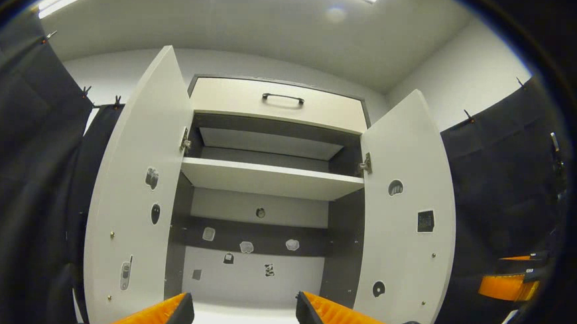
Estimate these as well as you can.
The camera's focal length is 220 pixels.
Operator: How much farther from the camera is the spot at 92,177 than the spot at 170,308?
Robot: roughly 52.0 cm
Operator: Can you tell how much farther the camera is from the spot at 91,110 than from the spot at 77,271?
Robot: roughly 26.1 cm
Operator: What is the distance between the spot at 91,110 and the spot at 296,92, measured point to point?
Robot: roughly 98.3 cm
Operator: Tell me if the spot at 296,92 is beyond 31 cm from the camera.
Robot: yes
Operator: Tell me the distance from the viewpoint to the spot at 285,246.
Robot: roughly 61.2 cm
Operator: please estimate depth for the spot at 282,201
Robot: roughly 65.3 cm
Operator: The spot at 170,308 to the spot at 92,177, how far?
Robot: roughly 90.2 cm
